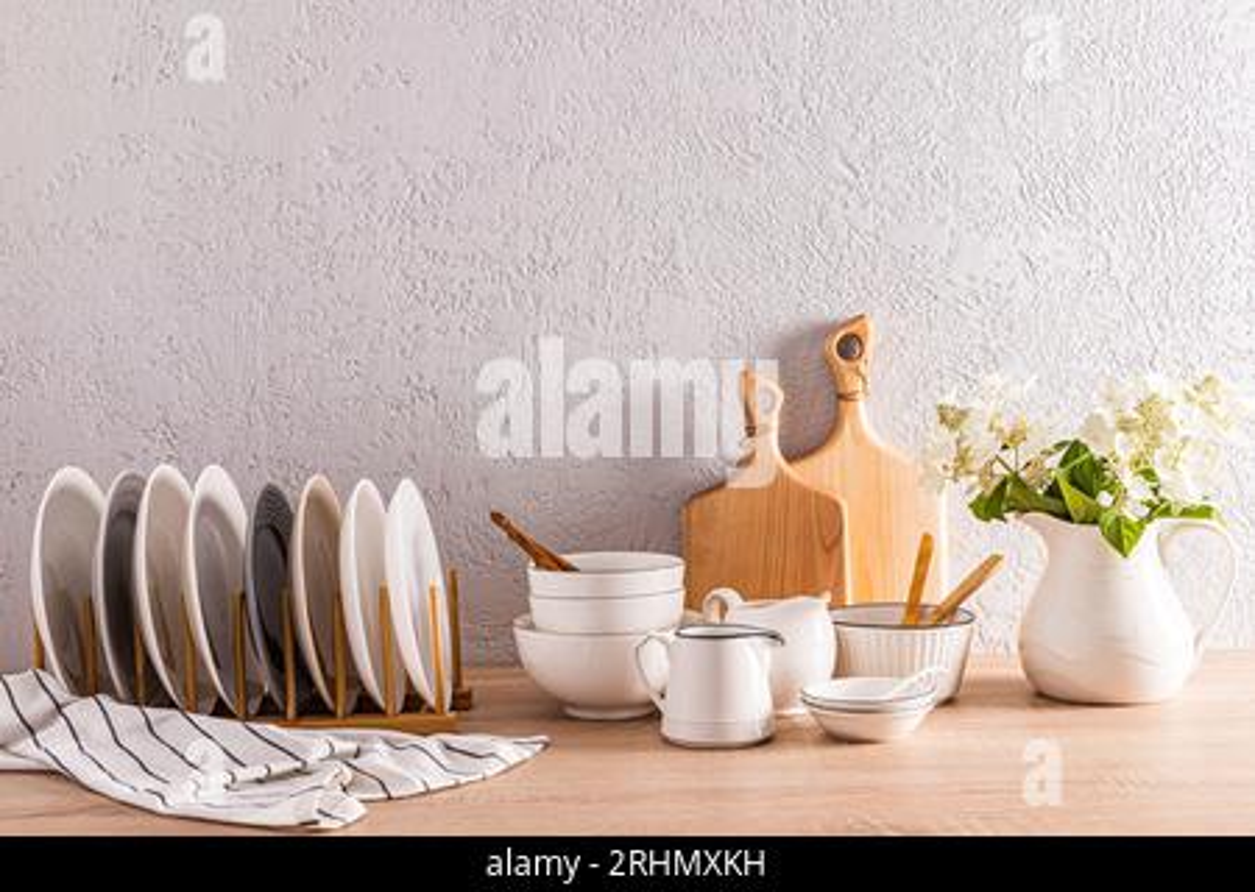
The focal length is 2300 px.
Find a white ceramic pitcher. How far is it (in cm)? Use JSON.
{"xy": [1111, 617], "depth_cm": 203.3}
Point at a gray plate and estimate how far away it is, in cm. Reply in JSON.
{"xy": [121, 589], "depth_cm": 205.5}
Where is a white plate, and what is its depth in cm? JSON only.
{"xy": [218, 583], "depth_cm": 210.2}
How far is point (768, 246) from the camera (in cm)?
226.1
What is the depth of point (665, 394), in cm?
226.0
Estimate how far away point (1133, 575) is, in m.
2.04
